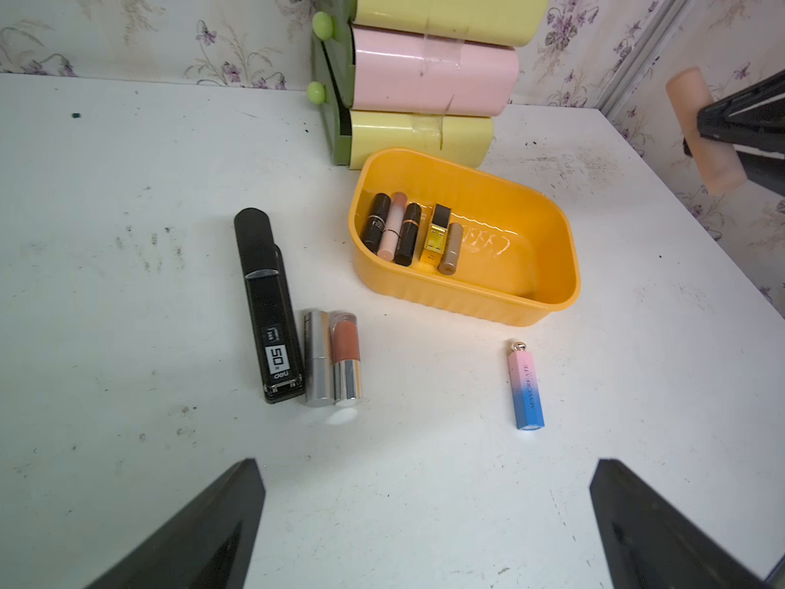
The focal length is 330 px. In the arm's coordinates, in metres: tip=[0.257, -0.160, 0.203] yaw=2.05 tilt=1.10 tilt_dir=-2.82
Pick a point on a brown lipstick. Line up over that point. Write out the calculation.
Brown lipstick: pixel (346, 351)
Spot straight below the gripper: (362, 513)
Offset right in the image ≈ -0.030 m
Offset up in the image ≈ 0.110 m
Image right, in the arm's axes = (cos(yaw), sin(yaw)) = (cos(2.05), sin(2.05)) = (-0.461, 0.887)
Image up, in the arm's axes = (-sin(yaw), cos(yaw)) = (-0.887, -0.461)
Move = offset right · image right + offset up · image up = -0.030 · (-0.461, 0.887) + 0.110 · (-0.887, -0.461) = (-0.084, -0.077) m
New position = tip + move = (0.257, -0.160) + (-0.084, -0.077) = (0.173, -0.237) m
Length of the move = √((-0.084)² + (-0.077)²) = 0.114 m
Lined up before moving (within 0.02 m)? 0.114 ≥ 0.02, so no
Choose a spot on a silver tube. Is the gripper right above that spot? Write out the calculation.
Silver tube: pixel (317, 357)
Spot straight below the gripper: (362, 513)
Offset right in the image ≈ -0.052 m
Offset up in the image ≈ 0.101 m
Image right, in the arm's axes = (cos(yaw), sin(yaw)) = (cos(2.05), sin(2.05)) = (-0.461, 0.887)
Image up, in the arm's axes = (-sin(yaw), cos(yaw)) = (-0.887, -0.461)
Move = offset right · image right + offset up · image up = -0.052 · (-0.461, 0.887) + 0.101 · (-0.887, -0.461) = (-0.066, -0.093) m
New position = tip + move = (0.257, -0.160) + (-0.066, -0.093) = (0.191, -0.253) m
Length of the move = √((-0.066)² + (-0.093)²) = 0.114 m
Lined up (within 0.02 m)? 0.114 ≥ 0.02, so no
